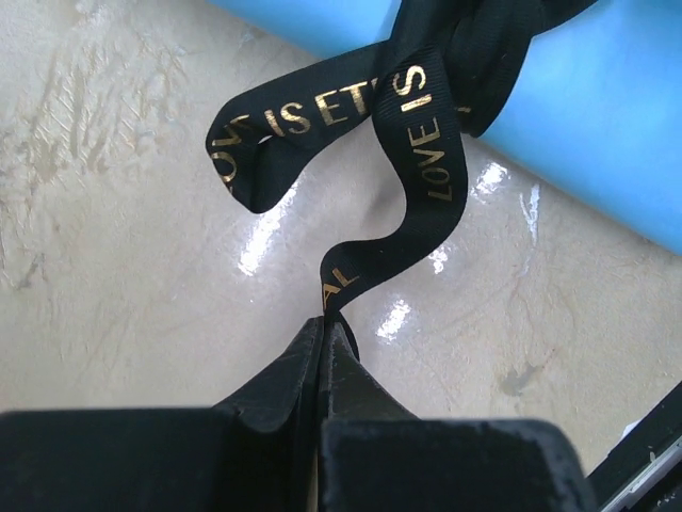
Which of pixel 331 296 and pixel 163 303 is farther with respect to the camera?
pixel 163 303

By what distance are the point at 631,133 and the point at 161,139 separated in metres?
0.190

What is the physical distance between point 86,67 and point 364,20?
142 mm

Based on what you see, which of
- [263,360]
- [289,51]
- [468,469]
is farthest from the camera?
[263,360]

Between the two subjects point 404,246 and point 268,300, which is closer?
point 404,246

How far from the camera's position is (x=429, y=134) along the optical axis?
121mm

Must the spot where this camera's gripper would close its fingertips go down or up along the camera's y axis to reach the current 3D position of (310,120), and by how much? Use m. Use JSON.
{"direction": "up", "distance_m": 0.067}

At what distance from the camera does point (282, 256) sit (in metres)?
0.208

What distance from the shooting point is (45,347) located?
236mm

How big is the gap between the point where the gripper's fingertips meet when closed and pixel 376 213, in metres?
0.071

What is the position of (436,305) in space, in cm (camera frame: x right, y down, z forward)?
(4.4, 2.3, 20.9)

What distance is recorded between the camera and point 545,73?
0.123m

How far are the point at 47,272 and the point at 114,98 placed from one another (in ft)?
0.336

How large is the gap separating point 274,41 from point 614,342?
8.56 inches

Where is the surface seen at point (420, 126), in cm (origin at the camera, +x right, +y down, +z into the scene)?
(2.1, -3.9, 12.0)

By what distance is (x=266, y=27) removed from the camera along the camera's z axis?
5.38 inches

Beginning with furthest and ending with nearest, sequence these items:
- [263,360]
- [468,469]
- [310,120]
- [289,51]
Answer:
[263,360] > [289,51] > [310,120] > [468,469]

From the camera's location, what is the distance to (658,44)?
0.121 m

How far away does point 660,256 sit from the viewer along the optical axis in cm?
19.3

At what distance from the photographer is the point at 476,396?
223 mm

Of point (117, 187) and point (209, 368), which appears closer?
point (117, 187)

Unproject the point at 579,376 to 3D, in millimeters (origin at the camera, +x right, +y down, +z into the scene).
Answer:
(121, 61, 215)

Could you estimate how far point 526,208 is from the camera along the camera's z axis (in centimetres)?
19.2

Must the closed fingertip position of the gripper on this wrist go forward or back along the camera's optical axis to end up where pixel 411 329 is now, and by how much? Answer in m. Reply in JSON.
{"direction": "forward", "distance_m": 0.066}

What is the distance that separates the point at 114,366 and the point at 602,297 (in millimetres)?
264

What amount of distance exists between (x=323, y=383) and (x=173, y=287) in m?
0.156

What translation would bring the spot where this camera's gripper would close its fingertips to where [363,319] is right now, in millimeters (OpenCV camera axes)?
(16, 6, 66)
